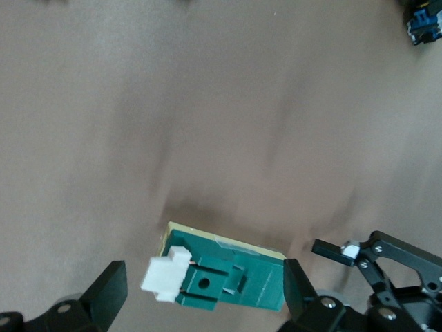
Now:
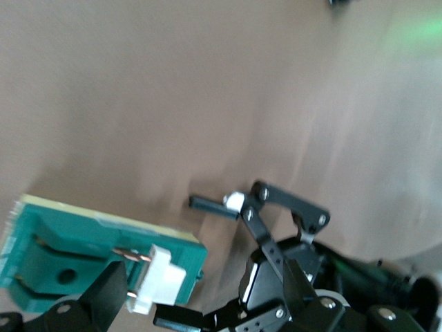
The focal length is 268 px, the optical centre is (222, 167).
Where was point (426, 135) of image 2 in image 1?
out of view
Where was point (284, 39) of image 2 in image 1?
[365, 84]
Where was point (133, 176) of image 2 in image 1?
[239, 207]
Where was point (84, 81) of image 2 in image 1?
[208, 140]
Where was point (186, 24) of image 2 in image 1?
[280, 87]
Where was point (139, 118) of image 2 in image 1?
[245, 163]
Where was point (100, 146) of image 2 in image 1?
[217, 186]
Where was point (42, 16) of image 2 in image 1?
[184, 100]
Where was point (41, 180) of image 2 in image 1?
[179, 212]
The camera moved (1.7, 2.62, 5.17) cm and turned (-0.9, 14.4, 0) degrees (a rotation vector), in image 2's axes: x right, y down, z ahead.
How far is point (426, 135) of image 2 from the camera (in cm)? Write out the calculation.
In image 1: out of view, so can't triangulate
Depth by eye: about 40.4 cm
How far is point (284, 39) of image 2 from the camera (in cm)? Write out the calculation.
In image 1: (365, 84)
Lens distortion: small
Corrected for the turn = (365, 84) rotated by (0.9, -14.4, 0) degrees = (288, 87)
Disparity in y = 87 - 39 = 48 px
Pixels from centre = 87 - 167 = -80 px
Depth = (focal length * move down - pixels from centre * move ahead) / disparity = (268 * 2.62 - (-80) * 5.17) / 48 = (702.16 - (-413.6)) / 48 = 1115.76 / 48 = 23.2 cm
